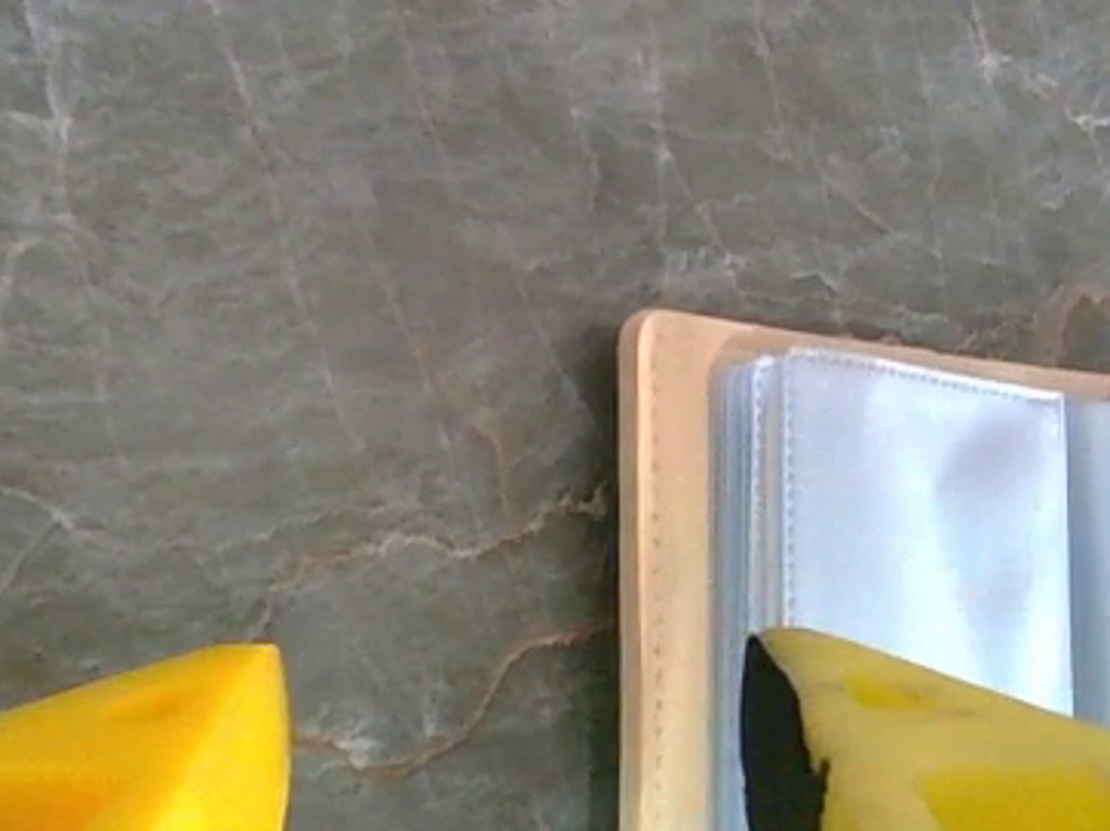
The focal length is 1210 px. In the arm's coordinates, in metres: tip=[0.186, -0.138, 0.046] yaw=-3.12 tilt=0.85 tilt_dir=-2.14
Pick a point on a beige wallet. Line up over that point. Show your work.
Beige wallet: at (669, 528)
Going straight down, the gripper lands at: (314, 654)
Offset right in the picture ≈ 0.040 m
Offset up in the picture ≈ 0.012 m
Picture right, in the arm's axes = (cos(yaw), sin(yaw)) = (cos(-3.12), sin(-3.12)) = (-1.000, -0.022)
Picture up, in the arm's axes = (-sin(yaw), cos(yaw)) = (0.022, -1.000)
Move = offset right * picture right + offset up * picture up = 0.040 * (-1.000, -0.022) + 0.012 * (0.022, -1.000) = (-0.040, -0.013) m
Goal = tip + move = (0.186, -0.138) + (-0.040, -0.013) = (0.146, -0.151) m
Length of the move = sqrt((-0.040)^2 + (-0.013)^2) = 0.042 m
Lined up to begin with (within 0.02 m)? 0.042 >= 0.02, so no
